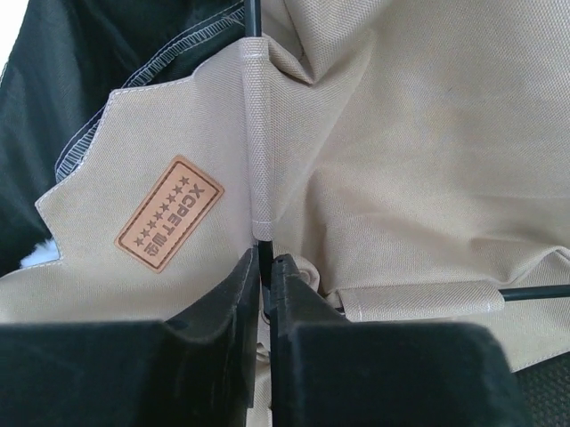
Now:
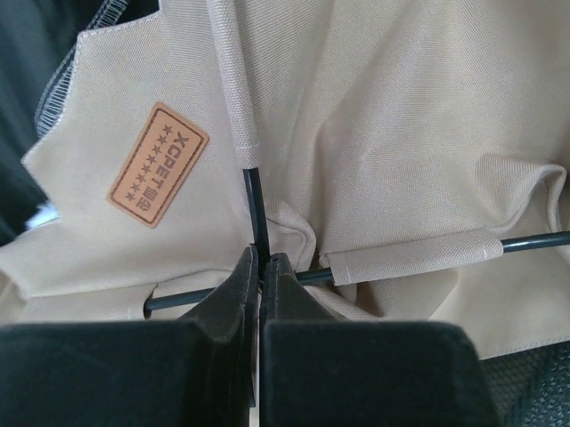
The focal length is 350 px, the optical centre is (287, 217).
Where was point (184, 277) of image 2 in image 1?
out of view
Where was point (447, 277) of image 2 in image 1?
out of view
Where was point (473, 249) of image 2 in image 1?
moved
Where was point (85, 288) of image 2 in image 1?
out of view
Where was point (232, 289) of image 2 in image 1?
on the gripper
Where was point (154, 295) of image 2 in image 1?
out of view
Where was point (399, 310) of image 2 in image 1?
out of view
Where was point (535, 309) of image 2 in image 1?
out of view
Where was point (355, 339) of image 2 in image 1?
on the gripper
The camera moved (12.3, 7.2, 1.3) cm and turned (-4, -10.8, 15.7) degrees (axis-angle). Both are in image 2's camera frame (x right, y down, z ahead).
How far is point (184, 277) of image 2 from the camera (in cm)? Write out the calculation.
In image 1: out of view, so can't triangulate
Estimated depth ≈ 18.3 cm
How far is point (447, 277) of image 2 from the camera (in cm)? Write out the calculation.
In image 1: out of view, so can't triangulate
Estimated depth ≈ 17.1 cm
